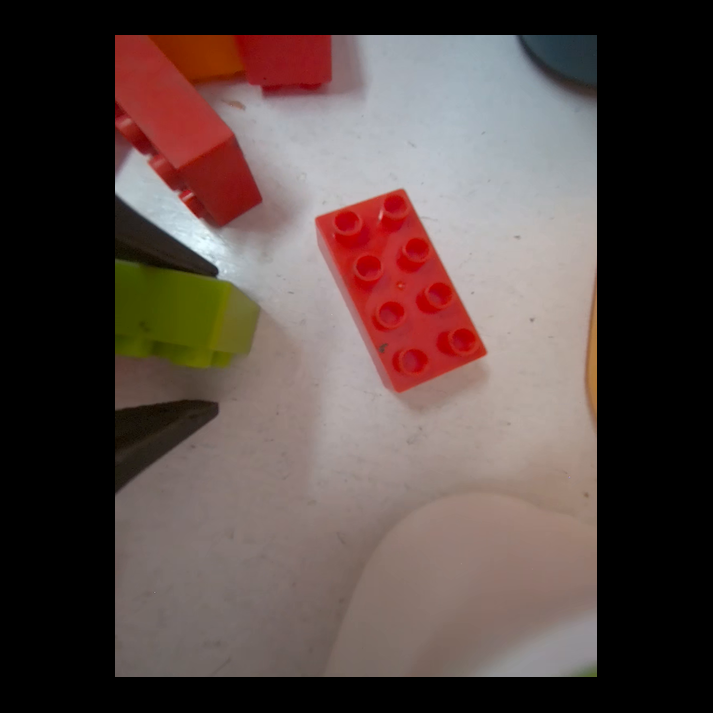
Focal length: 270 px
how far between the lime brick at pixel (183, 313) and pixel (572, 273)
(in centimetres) 13.8 cm
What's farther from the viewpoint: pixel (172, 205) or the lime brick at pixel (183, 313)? pixel (172, 205)
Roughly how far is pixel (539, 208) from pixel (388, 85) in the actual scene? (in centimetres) 8.3 cm
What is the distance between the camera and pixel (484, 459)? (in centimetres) 10.6 cm
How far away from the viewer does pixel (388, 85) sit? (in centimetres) 11.1 cm
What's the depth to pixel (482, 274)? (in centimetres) 11.0 cm
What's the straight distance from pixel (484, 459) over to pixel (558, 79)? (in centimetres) 17.5 cm
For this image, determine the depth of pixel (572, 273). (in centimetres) 11.3 cm
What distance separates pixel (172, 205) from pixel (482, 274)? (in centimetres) 12.0 cm
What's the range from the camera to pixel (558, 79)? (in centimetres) 11.7 cm
